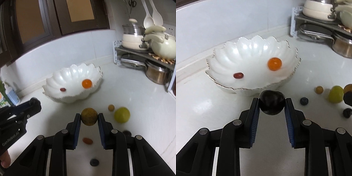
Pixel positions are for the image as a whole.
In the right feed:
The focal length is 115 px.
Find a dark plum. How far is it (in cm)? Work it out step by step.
Position in the image: (272, 102)
Endpoints: (259, 102), (285, 102)
Size in the image = 285 - 259 = 26 px
Real size: about 2.7 cm
Depth = focal length * real size / size in the image = 115 * 2.7 / 26 = 11.9 cm
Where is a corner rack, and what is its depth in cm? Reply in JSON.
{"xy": [332, 27], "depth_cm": 41.7}
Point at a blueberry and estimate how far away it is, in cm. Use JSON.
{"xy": [304, 101], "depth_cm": 27.3}
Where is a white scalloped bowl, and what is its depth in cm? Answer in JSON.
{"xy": [228, 64], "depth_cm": 38.5}
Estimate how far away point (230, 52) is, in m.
0.403
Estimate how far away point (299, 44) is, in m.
0.544
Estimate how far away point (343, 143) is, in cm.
4.8
